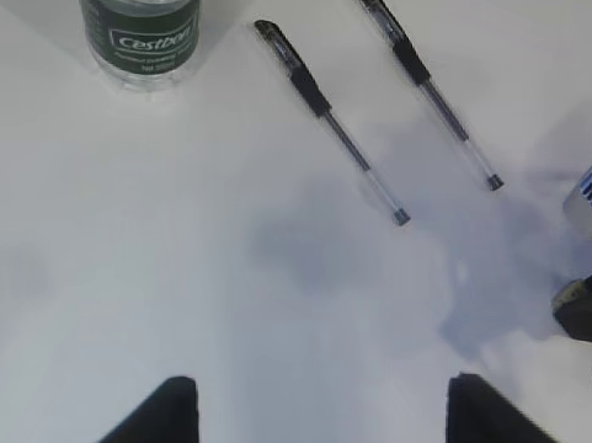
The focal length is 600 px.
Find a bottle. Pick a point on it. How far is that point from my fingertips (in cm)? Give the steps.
Where the fingertips would meet: pixel (324, 419), depth ~ 12.0 cm
Bottle: pixel (142, 26), depth ~ 28.0 cm
Ahead = object depth - fingertip depth = 28.0 - 12.0 = 16.0 cm
Right of the fingertips ~ -8.1 cm
Down from the fingertips ~ -13.9 cm
Distance = sqrt(ahead**2 + right**2 + down**2) = sqrt(16.0**2 + (-8.1)**2 + (-13.9)**2) = 22.7 cm
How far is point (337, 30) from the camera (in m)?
0.38
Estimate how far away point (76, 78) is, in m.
0.34
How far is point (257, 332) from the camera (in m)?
0.33
